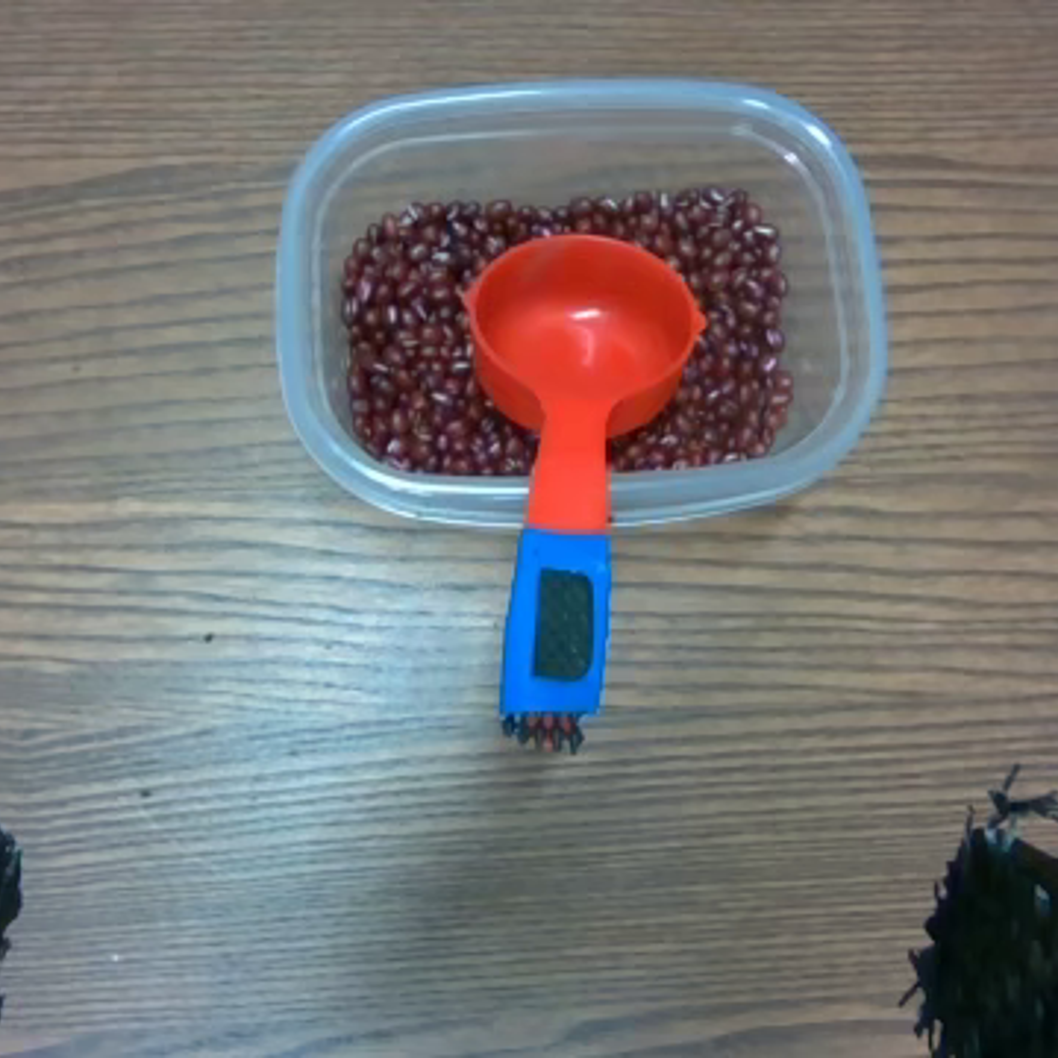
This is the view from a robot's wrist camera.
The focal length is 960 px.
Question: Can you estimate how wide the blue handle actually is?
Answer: About 2.3 centimetres.

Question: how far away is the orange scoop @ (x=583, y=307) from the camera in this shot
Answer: About 29.5 centimetres.

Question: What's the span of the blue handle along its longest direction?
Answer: About 4.3 centimetres.

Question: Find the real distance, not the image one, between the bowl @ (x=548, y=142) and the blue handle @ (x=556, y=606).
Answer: About 13.7 centimetres.

